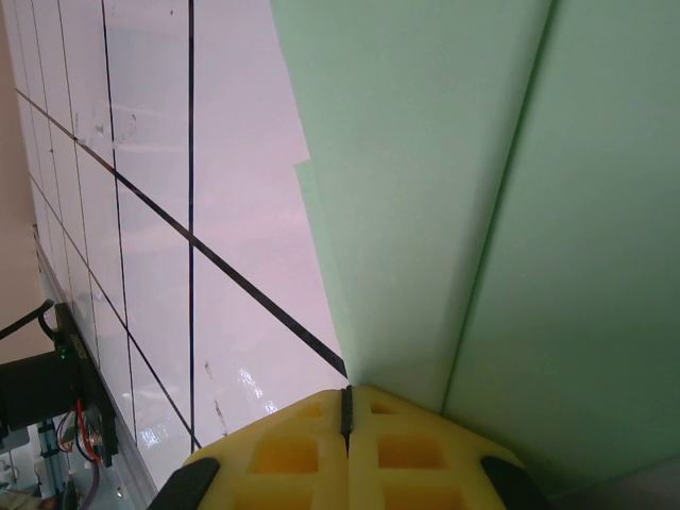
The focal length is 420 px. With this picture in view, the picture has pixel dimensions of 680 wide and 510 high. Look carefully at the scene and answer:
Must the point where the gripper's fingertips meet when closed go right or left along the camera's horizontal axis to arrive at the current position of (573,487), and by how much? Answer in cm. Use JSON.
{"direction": "right", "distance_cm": 3.3}

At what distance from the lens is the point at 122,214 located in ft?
0.742

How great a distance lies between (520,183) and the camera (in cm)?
6.0

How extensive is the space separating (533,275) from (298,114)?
0.207 ft

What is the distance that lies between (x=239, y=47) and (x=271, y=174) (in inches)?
1.40

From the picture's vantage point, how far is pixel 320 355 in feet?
0.349

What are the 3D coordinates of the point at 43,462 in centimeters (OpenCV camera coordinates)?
(-84.0, 57.5, 117.6)

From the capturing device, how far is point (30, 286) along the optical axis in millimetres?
640

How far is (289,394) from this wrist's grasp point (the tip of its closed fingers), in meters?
0.033

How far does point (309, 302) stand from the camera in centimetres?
10.6

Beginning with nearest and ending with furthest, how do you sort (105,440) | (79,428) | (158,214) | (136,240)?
(158,214) → (136,240) → (105,440) → (79,428)

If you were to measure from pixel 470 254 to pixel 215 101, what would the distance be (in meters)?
0.095

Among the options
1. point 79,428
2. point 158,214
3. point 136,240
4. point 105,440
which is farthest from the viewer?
point 79,428

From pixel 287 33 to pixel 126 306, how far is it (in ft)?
0.705

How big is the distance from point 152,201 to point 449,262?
0.156 metres

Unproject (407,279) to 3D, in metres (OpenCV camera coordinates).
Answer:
(0.013, 0.004, 0.079)

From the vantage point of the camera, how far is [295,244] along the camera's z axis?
107mm

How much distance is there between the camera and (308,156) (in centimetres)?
9.7

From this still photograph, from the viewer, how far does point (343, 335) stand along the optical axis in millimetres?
97

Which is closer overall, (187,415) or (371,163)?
(371,163)

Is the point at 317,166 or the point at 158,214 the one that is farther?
the point at 158,214

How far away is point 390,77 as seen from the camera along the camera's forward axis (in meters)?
0.074

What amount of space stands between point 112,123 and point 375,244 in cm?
19.2

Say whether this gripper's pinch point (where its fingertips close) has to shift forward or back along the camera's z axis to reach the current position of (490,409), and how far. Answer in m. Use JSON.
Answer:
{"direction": "back", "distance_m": 0.022}

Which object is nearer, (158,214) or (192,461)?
(192,461)

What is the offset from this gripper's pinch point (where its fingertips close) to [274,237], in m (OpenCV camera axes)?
(-0.020, -0.040, 0.020)

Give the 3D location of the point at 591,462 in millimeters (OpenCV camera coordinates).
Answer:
(36, 29, 60)
